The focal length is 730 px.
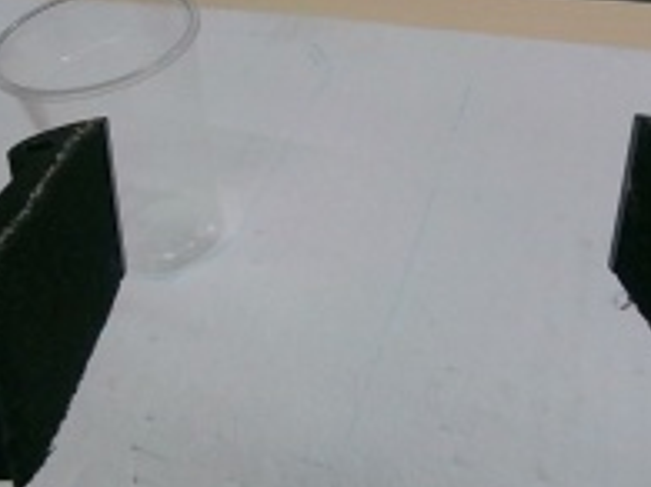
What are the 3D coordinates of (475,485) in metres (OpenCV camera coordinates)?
(0.044, 0.070, 0.216)

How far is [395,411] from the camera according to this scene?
0.235m

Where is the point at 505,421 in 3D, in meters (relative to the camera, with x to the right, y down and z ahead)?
(0.056, 0.055, 0.229)

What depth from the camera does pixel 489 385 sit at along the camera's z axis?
0.238 metres

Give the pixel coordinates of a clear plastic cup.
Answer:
(155, 135)

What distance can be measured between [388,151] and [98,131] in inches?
8.88

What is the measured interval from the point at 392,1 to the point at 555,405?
29.2 centimetres

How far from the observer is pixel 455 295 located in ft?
0.869

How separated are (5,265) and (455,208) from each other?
23.5 centimetres

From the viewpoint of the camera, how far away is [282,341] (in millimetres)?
258

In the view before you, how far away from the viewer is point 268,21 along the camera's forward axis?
1.357 feet

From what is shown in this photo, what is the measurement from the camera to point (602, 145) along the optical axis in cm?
31.4

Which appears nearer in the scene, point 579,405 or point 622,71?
point 579,405

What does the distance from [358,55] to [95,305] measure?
301 mm

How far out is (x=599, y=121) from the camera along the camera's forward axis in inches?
12.77

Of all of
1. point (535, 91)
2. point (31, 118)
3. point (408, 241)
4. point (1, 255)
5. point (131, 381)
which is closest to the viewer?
point (1, 255)

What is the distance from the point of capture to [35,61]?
0.249m
